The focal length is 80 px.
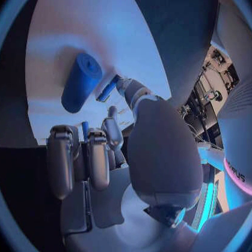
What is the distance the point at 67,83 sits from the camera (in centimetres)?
7.6

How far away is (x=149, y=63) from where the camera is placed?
0.399 ft

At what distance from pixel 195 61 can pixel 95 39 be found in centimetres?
25.9

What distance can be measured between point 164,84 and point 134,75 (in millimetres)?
118

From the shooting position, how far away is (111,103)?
0.551ft

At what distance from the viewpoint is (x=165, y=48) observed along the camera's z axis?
0.339 ft

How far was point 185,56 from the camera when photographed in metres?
0.130

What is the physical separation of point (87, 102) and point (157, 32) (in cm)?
14.7

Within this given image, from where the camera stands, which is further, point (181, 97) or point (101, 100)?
point (181, 97)

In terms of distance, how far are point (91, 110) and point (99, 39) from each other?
0.386 ft

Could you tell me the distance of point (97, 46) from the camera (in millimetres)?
73

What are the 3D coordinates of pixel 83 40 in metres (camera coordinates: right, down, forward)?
(-0.046, -0.072, 0.060)

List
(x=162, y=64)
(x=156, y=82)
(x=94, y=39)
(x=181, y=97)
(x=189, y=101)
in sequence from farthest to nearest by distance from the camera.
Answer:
(x=189, y=101)
(x=181, y=97)
(x=156, y=82)
(x=162, y=64)
(x=94, y=39)

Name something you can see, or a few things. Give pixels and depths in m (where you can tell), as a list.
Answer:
- blue cylinder (81, 82): 0.071 m
- board (77, 29)

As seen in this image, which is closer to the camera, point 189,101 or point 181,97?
point 181,97

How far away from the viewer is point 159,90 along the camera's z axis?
21.5 cm

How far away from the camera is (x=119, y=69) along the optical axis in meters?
0.113

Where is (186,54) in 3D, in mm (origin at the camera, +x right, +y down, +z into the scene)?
(139, -130, 124)
